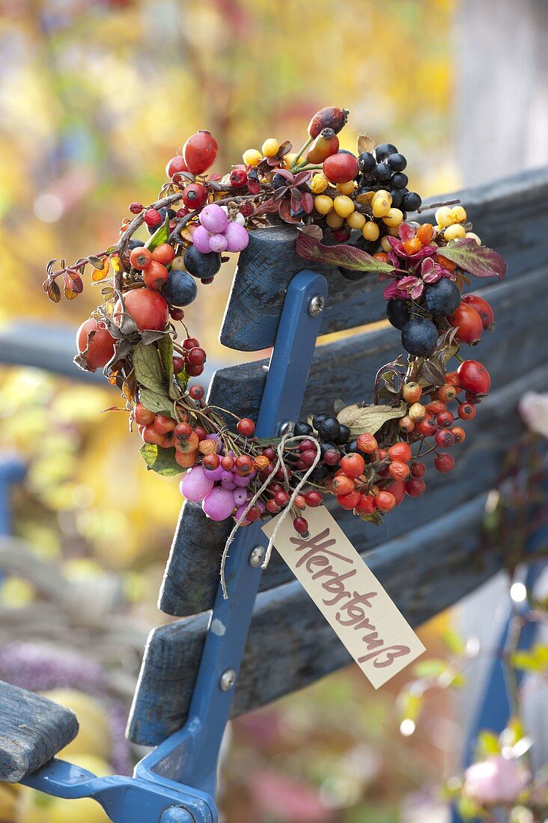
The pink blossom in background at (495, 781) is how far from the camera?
954mm.
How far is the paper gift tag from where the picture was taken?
710mm.
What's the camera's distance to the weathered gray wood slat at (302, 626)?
828mm.
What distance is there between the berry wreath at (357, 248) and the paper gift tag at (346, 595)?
179mm.
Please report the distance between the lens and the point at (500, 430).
983mm.
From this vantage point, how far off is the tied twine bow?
672mm.
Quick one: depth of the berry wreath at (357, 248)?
685mm.
